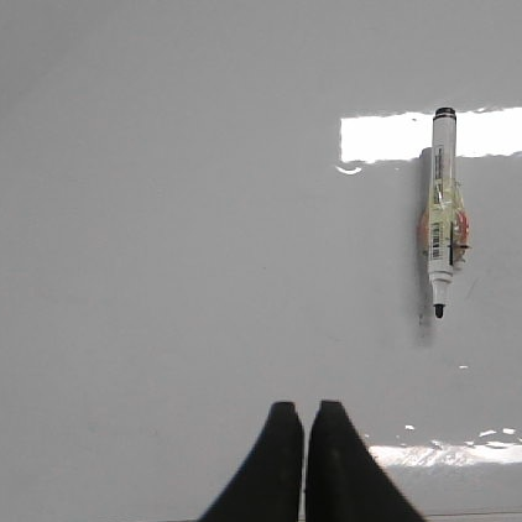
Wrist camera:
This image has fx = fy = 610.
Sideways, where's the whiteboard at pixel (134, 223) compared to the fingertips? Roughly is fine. 10 cm to the left.
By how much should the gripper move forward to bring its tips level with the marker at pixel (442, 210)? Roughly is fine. 26 cm.
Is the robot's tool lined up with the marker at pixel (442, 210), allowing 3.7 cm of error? Nope.
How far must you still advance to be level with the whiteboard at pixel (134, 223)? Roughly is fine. 28 cm.
